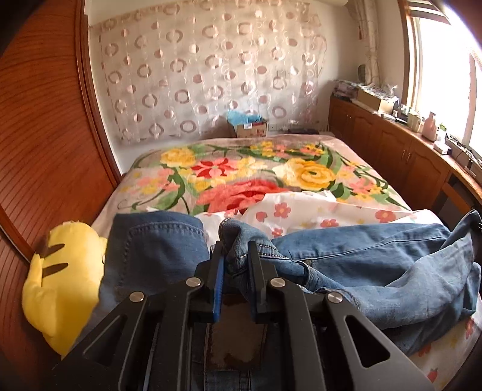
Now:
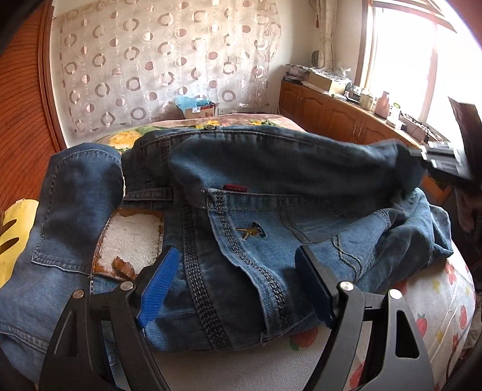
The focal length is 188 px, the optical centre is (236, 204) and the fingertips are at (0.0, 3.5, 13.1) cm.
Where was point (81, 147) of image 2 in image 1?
[159, 217]
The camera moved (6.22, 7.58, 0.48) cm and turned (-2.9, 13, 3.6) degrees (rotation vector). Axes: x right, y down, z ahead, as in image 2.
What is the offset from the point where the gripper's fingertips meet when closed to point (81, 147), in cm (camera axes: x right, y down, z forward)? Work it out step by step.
In image 1: (159, 217)
Lens distortion: too large to triangulate
Estimated depth ≈ 15.7 cm
Right of the camera ≈ -18.2 cm
Down from the camera ≈ -6.6 cm
Offset = (right, down, depth) − fingertips = (-18.2, -6.6, 15.7) − (0.0, 3.5, 13.1) = (-18.2, -10.1, 2.6) cm
Between the fingers? no
